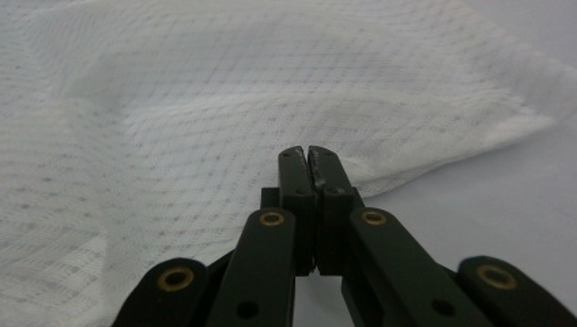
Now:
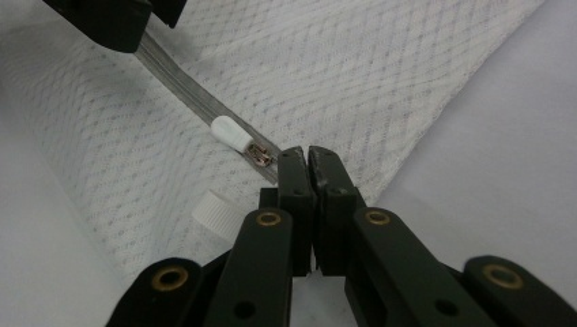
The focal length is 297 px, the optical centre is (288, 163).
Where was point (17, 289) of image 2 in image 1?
out of view
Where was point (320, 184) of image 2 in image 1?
on the gripper
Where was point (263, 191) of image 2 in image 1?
on the gripper
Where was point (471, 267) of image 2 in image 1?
on the gripper
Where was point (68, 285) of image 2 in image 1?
out of view
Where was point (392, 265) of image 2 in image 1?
on the gripper
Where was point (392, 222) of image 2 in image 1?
on the gripper
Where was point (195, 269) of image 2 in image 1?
on the gripper
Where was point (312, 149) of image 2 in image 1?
on the gripper
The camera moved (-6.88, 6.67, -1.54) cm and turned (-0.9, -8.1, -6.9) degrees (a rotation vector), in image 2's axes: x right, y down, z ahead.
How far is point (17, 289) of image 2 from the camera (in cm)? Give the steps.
In image 1: out of view, so can't triangulate
Depth ≈ 12.2 cm
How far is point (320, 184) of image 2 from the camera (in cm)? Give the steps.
In image 1: it moves with the camera, so can't triangulate
Depth ≈ 7.9 cm
